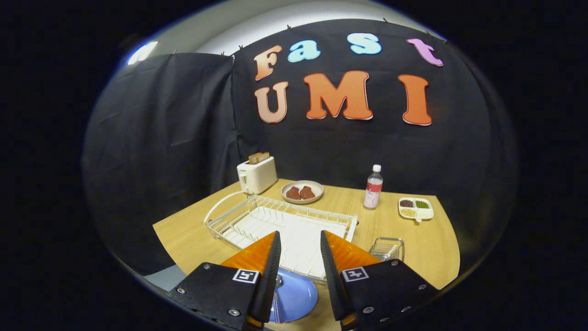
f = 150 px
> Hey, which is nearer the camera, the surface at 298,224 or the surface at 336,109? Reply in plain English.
The nearer one is the surface at 298,224.
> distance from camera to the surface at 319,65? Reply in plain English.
589 millimeters, roughly.
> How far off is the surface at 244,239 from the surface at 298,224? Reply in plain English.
About 177 millimeters.
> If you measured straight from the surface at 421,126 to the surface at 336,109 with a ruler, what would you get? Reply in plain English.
I'd say 421 millimeters.
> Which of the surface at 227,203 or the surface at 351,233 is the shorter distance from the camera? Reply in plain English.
Pretty sure it's the surface at 351,233.
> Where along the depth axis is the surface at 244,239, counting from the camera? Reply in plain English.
I'd say 384 millimeters.
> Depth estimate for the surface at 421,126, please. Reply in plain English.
471 millimeters, roughly.
